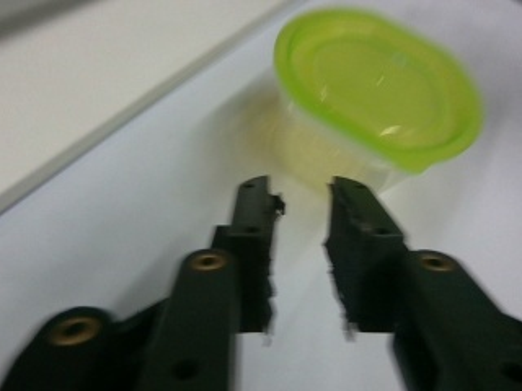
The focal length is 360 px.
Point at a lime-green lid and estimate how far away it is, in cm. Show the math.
Position in the image: (377, 90)
Edges: (286, 26), (472, 141)
Size in the image = √((472 - 286)² + (141 - 26)²) = 219 px
Real size ≈ 10.1 cm
Depth = focal length × real size / size in the image = 360 × 10.1 / 219 = 16.6 cm
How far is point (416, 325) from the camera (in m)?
0.064
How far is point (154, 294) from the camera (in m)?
0.151
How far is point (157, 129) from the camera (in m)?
0.199
